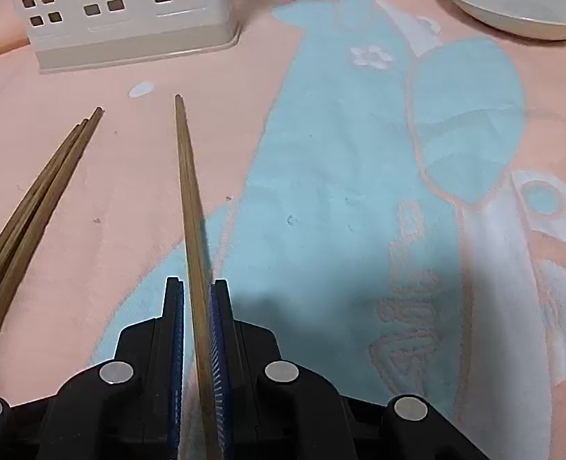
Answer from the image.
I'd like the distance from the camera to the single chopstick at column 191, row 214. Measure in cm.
The single chopstick at column 191, row 214 lies at roughly 20.1 cm from the camera.
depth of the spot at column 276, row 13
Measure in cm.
The z-distance from the camera to the spot at column 276, row 13 is 35.6 cm.
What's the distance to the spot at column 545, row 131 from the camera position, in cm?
The camera sees the spot at column 545, row 131 at a depth of 21.9 cm.
